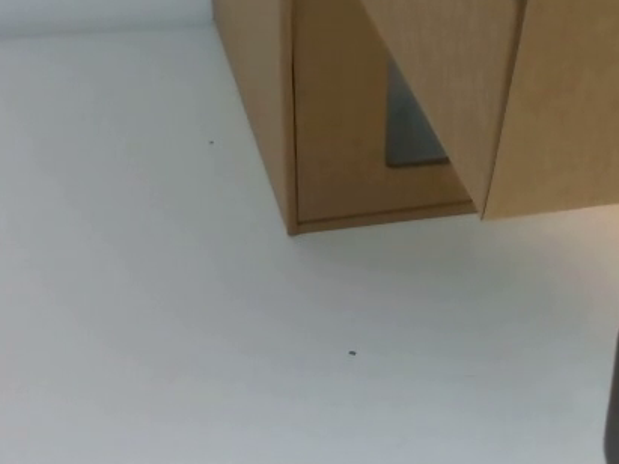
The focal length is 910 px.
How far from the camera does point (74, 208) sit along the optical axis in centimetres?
47.1

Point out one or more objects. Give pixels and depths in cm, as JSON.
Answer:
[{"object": "shoe box", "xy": [404, 5], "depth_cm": 27.3}]

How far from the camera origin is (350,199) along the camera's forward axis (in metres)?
0.45

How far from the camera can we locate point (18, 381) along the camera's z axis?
363mm

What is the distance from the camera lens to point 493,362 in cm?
37.2

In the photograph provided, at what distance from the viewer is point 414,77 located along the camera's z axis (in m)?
0.27

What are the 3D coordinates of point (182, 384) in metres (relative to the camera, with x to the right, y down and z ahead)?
(-0.049, 0.060, 0.360)

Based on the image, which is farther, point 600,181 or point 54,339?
point 54,339

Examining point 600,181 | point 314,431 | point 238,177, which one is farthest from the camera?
point 238,177

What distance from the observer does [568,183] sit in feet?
0.73

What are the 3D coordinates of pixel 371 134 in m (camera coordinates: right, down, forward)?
(0.030, -0.047, 0.435)

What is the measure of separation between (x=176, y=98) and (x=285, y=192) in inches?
6.85

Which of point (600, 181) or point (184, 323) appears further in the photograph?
point (184, 323)

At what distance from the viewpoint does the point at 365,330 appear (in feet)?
1.28

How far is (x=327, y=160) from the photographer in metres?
0.44

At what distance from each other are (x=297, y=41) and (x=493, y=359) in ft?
0.53

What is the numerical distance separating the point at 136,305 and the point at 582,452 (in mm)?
194

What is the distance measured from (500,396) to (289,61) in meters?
0.17
